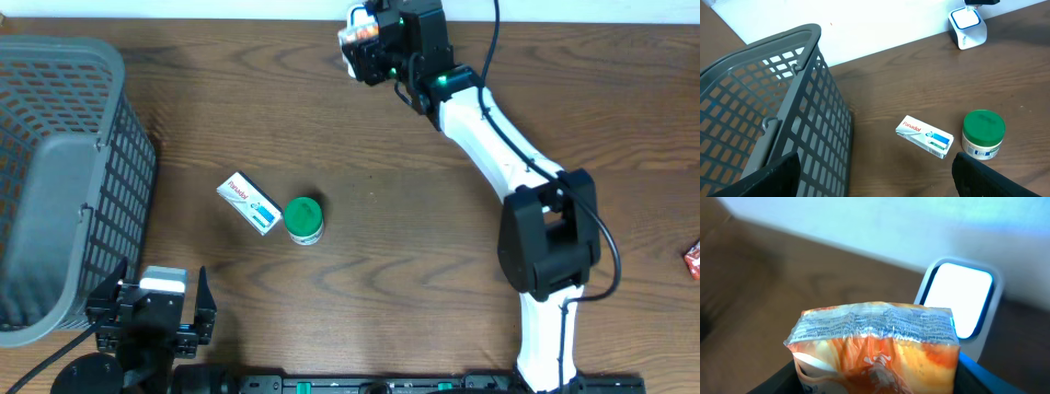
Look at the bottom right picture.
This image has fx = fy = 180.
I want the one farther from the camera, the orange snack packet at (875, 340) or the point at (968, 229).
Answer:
point at (968, 229)
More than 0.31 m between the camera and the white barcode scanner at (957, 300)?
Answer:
Nope
